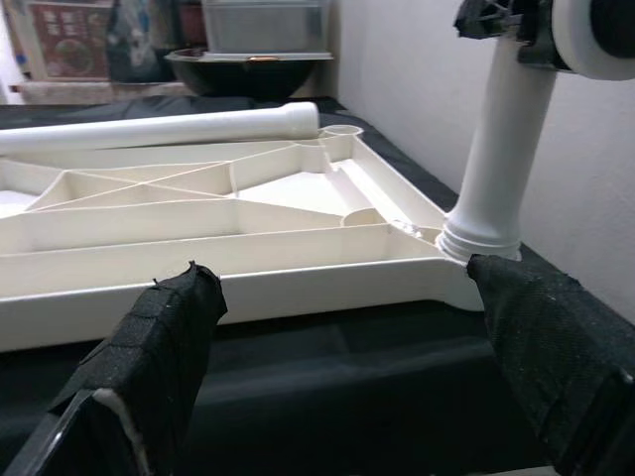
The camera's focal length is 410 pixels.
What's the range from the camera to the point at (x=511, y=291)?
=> 86 mm
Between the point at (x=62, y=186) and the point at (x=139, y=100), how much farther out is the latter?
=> 461 mm
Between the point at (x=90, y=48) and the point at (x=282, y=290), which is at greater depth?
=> the point at (x=90, y=48)
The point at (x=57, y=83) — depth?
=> 1060 mm
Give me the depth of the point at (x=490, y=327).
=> 95 mm
